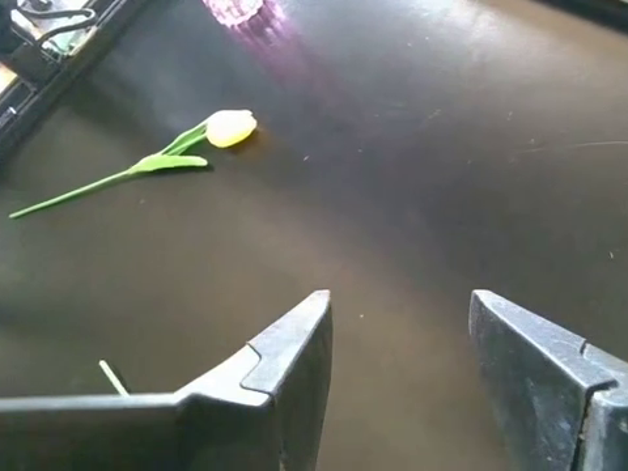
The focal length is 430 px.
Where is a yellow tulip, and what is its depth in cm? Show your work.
Position in the image: (233, 123)
Endpoints: (207, 128), (255, 128)
Span in pixels = 255 - 207 = 48 px
Actual span ~ 4.9 cm
Depth = focal length * actual span / span in pixels = 430 * 4.9 / 48 = 43.9 cm
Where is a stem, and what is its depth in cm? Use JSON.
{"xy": [119, 175], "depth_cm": 47.0}
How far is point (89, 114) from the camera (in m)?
0.527
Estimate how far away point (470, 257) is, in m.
0.328
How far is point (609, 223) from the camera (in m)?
0.307
